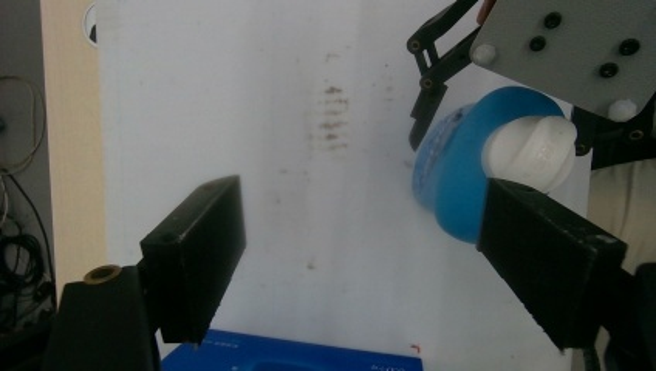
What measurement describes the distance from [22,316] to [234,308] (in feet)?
4.411

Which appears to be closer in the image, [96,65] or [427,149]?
[427,149]

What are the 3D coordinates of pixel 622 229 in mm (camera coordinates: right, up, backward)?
(361, -53, -408)

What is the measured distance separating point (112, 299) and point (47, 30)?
0.488m

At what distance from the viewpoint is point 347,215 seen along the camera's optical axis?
1.124ft

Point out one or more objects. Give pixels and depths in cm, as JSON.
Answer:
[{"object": "bottle", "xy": [455, 186], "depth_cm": 16.9}]

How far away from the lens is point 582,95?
0.391ft

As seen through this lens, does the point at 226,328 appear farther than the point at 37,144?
No

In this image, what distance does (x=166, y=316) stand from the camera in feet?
0.243

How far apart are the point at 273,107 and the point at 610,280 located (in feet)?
1.042

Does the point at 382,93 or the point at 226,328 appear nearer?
the point at 382,93

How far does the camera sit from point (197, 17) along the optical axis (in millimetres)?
348

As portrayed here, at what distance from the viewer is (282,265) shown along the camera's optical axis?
359mm

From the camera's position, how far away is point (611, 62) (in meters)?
0.107

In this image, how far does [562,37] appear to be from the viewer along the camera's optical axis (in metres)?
0.110

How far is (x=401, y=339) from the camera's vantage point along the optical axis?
34.5cm

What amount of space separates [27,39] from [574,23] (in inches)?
60.31

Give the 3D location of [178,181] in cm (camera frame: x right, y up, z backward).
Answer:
(-16.5, 0.5, -36.9)
